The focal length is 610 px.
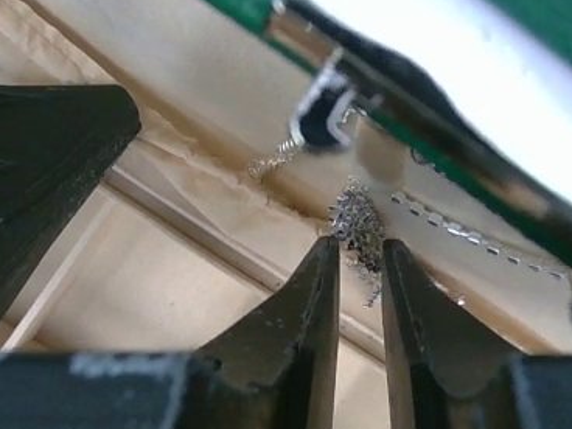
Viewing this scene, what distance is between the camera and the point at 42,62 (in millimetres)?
164

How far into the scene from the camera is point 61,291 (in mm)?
258

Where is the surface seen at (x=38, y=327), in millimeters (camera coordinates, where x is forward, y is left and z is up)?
(256, 96, -44)

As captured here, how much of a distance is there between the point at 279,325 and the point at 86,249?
18.3 cm

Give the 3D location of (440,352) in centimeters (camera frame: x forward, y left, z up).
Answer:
(8.0, -2.0, -1.8)

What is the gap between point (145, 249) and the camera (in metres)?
0.259

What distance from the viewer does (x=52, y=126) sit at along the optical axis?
0.142 m

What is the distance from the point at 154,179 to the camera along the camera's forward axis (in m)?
0.196

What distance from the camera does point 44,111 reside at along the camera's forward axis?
0.145m

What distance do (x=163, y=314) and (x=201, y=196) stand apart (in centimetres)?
10.5

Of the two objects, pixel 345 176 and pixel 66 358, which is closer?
pixel 66 358

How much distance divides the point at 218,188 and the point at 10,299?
0.055 m

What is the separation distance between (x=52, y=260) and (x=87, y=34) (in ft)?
0.410

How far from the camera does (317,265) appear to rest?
12.4 cm

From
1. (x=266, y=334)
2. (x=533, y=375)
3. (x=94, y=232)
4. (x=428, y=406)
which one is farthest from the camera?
(x=94, y=232)

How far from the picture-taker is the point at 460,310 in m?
0.096

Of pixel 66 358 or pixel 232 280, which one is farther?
pixel 232 280

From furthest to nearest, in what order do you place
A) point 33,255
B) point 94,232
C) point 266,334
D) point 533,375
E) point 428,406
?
point 94,232 → point 33,255 → point 266,334 → point 428,406 → point 533,375

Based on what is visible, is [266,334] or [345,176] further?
[345,176]

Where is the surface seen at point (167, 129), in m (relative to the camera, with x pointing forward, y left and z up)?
(0.163, 0.031, 0.022)

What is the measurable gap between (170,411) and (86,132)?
119 mm

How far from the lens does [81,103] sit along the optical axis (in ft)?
0.492
